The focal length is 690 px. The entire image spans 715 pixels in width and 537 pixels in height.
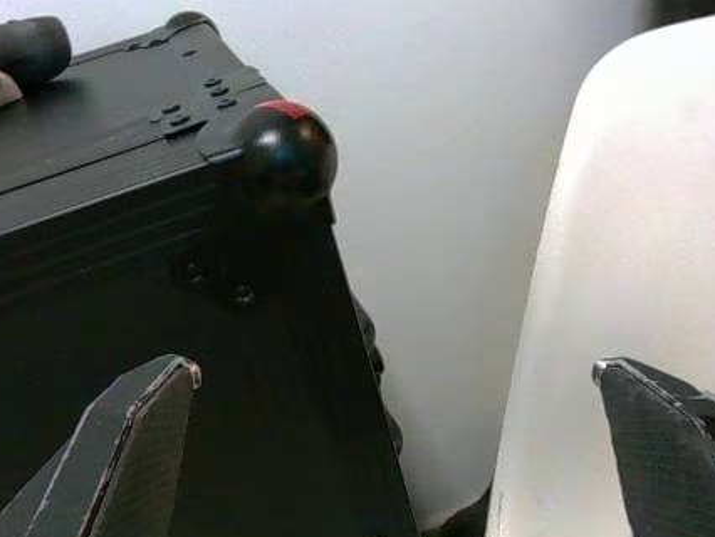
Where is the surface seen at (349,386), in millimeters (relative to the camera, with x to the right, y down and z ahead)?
(-3, 52, 301)

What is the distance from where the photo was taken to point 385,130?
0.621m

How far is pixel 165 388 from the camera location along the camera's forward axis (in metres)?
0.094

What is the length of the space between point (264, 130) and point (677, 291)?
0.302 meters

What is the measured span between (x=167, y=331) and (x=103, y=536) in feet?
0.655

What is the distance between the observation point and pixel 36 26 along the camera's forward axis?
1.383 feet

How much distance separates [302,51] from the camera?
0.573 metres

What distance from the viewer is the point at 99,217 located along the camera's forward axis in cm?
23.9

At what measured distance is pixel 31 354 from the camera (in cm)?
25.3

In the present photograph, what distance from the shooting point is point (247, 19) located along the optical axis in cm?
55.1

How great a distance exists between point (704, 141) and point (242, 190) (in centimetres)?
30.6

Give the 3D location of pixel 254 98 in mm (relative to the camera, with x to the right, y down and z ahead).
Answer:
(-41, -68, 276)

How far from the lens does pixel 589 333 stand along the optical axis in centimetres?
43.6

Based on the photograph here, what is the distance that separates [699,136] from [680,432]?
38.3cm

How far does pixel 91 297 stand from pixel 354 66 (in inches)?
15.61

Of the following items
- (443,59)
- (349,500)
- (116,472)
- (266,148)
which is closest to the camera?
(116,472)

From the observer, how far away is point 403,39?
0.589m

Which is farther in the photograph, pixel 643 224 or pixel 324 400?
pixel 643 224

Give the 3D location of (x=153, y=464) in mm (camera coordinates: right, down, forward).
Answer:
(-26, 25, 87)

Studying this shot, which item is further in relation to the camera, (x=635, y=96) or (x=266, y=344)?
(x=635, y=96)

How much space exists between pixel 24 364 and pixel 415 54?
17.46 inches

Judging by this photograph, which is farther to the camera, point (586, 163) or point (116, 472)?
point (586, 163)

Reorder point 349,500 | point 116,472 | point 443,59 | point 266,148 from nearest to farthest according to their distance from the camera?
point 116,472 → point 266,148 → point 349,500 → point 443,59
